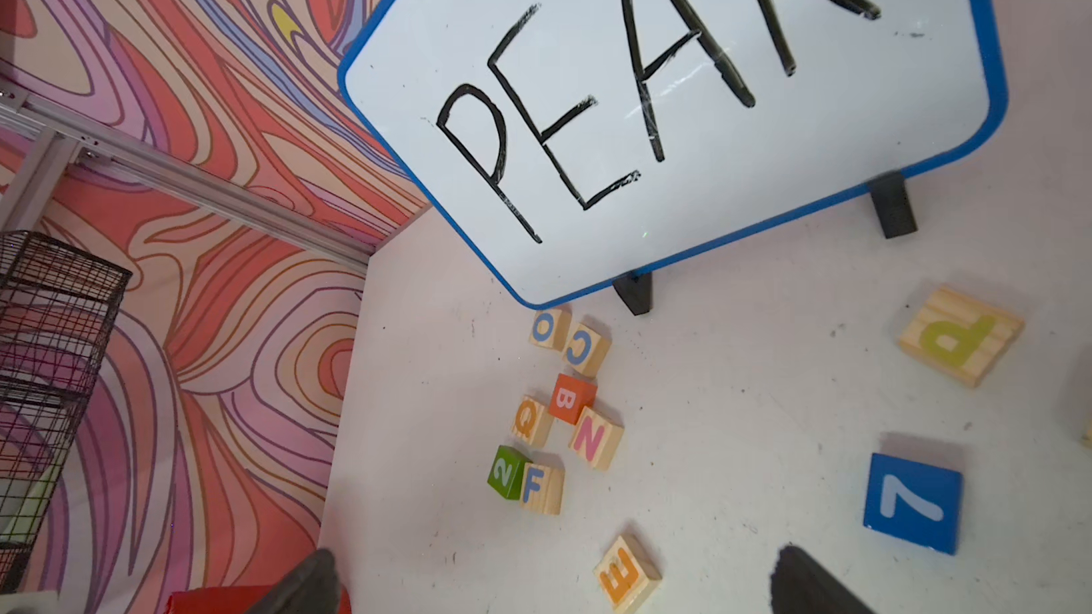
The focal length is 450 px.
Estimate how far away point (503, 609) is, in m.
0.335
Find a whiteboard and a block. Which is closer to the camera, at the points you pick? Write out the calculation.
Whiteboard: pixel (632, 89), depth ≈ 23.2 cm
Block: pixel (961, 333), depth ≈ 18.9 cm
Comparison: 18.9 < 23.2
Answer: block
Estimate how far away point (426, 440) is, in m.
0.471
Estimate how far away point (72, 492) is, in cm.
48.6
